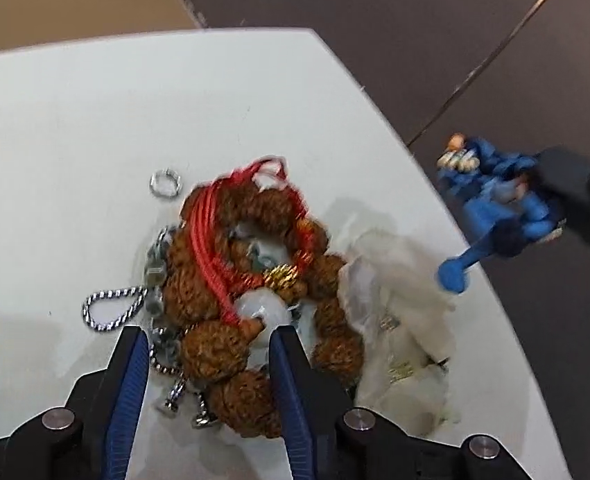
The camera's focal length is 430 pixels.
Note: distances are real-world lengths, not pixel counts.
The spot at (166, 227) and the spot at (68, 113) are 2.7 inches apart.
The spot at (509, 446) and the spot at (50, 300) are 9.0 inches apart.
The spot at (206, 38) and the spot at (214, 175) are 3.9 inches apart.
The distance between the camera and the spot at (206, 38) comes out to 8.8 inches.
